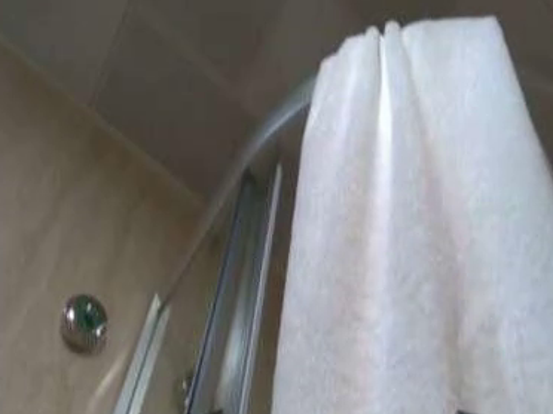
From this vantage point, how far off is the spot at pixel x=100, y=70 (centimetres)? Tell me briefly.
Depth: 126.7 centimetres.
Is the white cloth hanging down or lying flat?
It is hanging down in loose folds.
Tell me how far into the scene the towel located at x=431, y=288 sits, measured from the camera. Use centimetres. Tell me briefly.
Approximately 36.3 centimetres.
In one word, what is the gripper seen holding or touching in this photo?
Nothing
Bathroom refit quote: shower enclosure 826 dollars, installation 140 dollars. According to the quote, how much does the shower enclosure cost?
826 dollars
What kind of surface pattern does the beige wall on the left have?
It has a soft, marbled, stone-like pattern.
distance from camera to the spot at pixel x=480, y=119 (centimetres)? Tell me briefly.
It's about 49.7 centimetres away.
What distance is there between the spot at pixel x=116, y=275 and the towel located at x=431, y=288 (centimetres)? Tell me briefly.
90.0 centimetres
